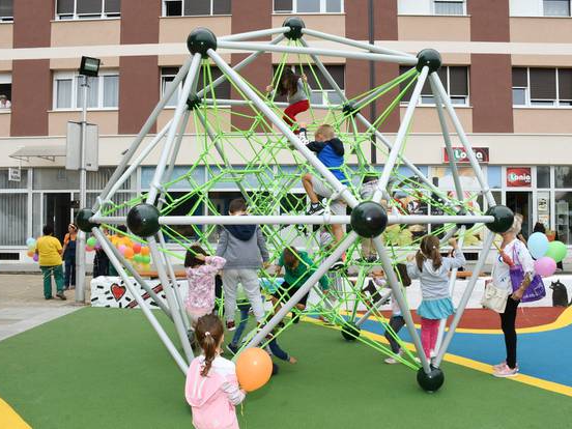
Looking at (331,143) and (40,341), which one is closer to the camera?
(331,143)

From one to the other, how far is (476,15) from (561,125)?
15.7 ft

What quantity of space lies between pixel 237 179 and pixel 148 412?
9.43 feet

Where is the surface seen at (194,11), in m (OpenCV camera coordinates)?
(-3.22, -7.11, 17.91)

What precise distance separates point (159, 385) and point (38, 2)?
58.6ft

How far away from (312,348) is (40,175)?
612 inches

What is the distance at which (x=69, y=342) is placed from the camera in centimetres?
649

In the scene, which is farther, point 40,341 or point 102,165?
point 102,165

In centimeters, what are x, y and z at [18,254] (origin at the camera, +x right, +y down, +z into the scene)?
(-966, 144, 1854)

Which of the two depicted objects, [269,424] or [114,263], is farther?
[114,263]

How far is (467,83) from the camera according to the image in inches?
690

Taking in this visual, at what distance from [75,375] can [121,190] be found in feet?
43.4

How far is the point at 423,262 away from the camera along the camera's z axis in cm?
505

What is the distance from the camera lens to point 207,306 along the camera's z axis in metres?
5.57

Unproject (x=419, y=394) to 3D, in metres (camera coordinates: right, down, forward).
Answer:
(1.18, 1.59, 4.47)

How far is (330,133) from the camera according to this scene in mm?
5206

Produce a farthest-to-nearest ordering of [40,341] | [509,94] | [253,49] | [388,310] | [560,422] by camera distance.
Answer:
[509,94] → [388,310] → [40,341] → [253,49] → [560,422]

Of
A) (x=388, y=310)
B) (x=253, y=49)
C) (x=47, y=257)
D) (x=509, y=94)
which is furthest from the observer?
(x=509, y=94)

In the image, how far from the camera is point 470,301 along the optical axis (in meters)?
8.84

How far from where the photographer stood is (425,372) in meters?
4.44

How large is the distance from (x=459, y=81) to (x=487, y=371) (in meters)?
14.4

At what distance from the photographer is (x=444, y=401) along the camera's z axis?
4.28 metres

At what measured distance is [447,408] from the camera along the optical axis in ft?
13.5
